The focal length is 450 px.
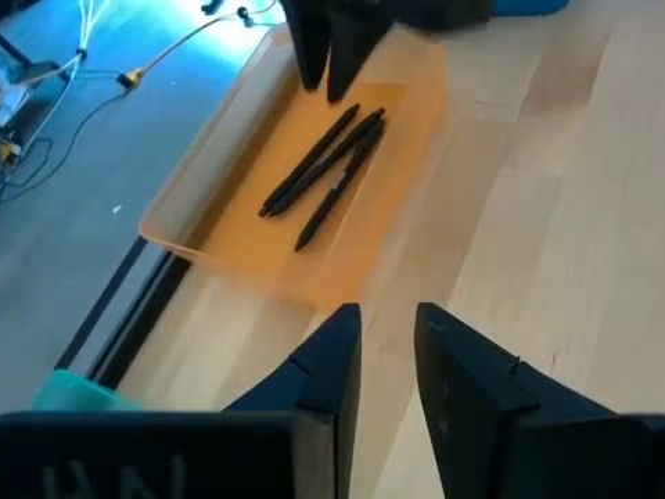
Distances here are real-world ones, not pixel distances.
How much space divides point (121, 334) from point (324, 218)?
0.201 metres

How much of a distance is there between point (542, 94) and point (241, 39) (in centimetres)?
230.5

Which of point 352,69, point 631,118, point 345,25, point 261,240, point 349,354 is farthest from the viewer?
point 261,240

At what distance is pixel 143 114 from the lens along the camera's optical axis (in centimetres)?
234.3

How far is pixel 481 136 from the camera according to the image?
1.210ft

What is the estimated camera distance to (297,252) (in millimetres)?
381

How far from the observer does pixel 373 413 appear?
29.1 cm

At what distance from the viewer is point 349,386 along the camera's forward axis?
0.259 feet

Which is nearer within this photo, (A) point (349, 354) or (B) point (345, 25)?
(A) point (349, 354)

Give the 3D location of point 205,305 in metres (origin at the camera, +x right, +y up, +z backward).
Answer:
(-0.110, -0.049, -0.391)

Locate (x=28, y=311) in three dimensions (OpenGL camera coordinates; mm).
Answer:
(-1263, -256, -1883)

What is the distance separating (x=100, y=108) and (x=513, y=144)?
2.723 metres

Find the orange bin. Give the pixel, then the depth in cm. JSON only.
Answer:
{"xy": [218, 236], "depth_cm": 42.6}

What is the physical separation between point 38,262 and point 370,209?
7.152 feet

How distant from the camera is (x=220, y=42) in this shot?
2423 millimetres

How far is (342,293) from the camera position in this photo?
32.3 centimetres

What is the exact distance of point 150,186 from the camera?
2000 mm

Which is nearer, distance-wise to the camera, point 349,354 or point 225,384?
point 349,354
